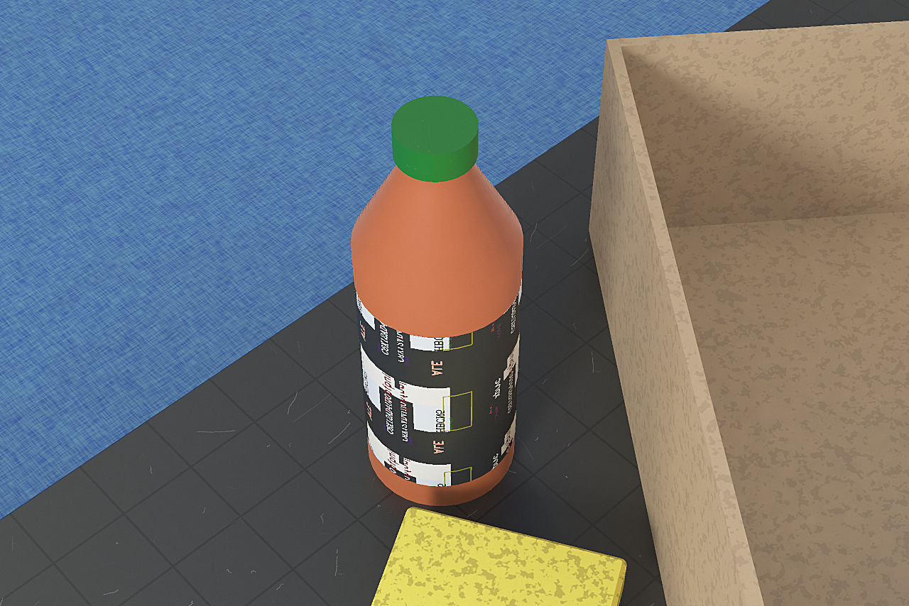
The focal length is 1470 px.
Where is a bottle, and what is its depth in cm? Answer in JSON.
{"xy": [438, 311], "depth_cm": 52.8}
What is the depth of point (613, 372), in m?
0.671
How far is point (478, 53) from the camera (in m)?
1.847
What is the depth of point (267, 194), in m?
1.685
